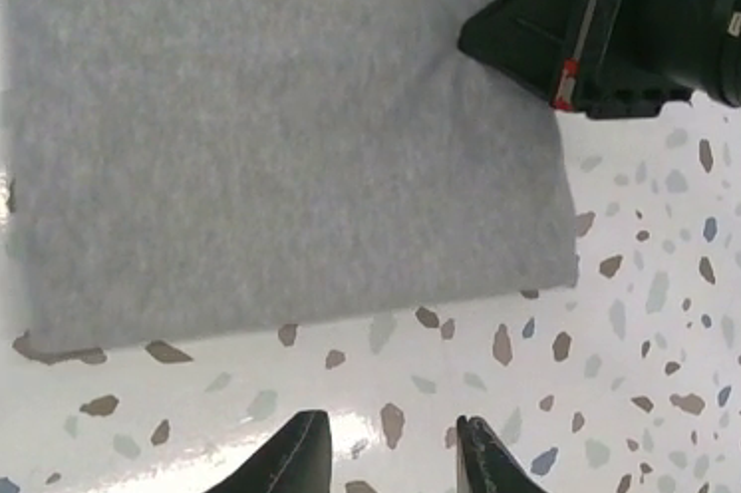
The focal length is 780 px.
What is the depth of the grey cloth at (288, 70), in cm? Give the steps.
Actual size ≈ 20.2 cm
Opposite edges: (10, 83), (472, 63)
Size in pixels = √((472 - 10)² + (83 - 63)²) = 462 px
Distance from the camera = focal length · actual size / size in pixels = 780 · 20.2 / 462 = 34.1 cm
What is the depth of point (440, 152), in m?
0.371
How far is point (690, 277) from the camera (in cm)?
46.7
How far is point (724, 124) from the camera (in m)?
0.488
